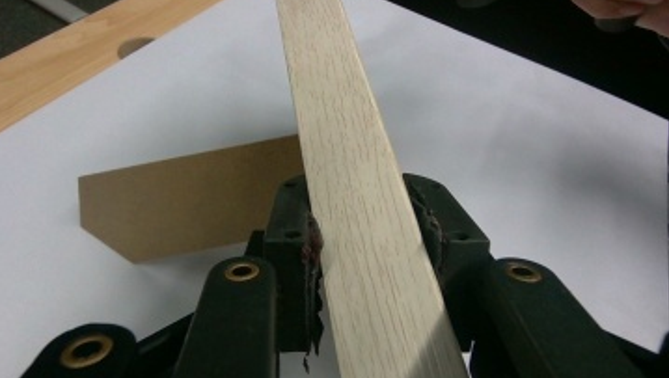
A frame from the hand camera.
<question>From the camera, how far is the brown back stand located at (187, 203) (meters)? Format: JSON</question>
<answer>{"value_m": 0.239}</answer>
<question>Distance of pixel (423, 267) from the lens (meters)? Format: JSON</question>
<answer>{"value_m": 0.082}</answer>
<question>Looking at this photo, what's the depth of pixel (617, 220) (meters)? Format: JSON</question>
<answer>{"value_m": 0.358}</answer>
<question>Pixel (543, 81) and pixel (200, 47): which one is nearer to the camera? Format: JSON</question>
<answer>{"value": "pixel (200, 47)"}</answer>
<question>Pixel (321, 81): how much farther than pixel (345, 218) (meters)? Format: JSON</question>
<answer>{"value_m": 0.042}</answer>
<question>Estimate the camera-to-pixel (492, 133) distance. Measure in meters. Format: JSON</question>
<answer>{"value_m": 0.400}</answer>
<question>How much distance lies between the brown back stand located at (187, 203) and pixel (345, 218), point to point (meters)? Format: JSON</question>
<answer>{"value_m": 0.173}</answer>
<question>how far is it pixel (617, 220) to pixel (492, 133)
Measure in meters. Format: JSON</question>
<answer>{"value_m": 0.131}</answer>
